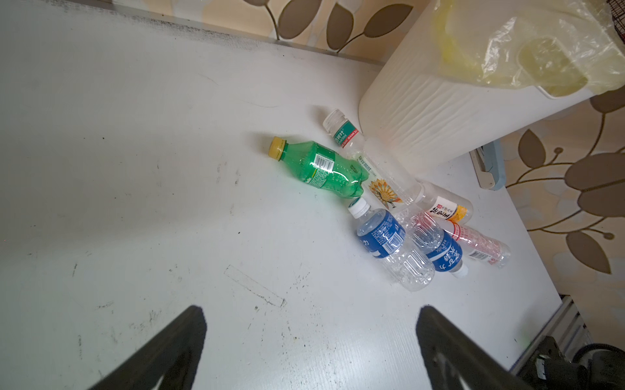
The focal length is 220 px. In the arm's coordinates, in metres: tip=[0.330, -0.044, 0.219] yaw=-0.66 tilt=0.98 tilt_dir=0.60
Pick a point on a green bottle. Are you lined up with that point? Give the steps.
Green bottle: pixel (320, 168)
Spot straight below the gripper: (239, 312)
Error right in the image ≈ 0.082 m
Error up in the image ≈ 0.175 m
Image right, in the arm's axes = (cos(yaw), sin(yaw)) = (cos(-0.66), sin(-0.66)) = (0.790, -0.613)
Image up, in the arm's axes = (-sin(yaw), cos(yaw)) = (0.613, 0.790)
Move = error right × image right + error up × image up = 0.082 × (0.790, -0.613) + 0.175 × (0.613, 0.790) = (0.172, 0.088) m
Goal = tip + move = (0.330, -0.044) + (0.172, 0.088) = (0.502, 0.044) m
Length of the move = √(0.172² + 0.088²) = 0.193 m
Lined up (within 0.02 m)? 0.193 ≥ 0.02, so no
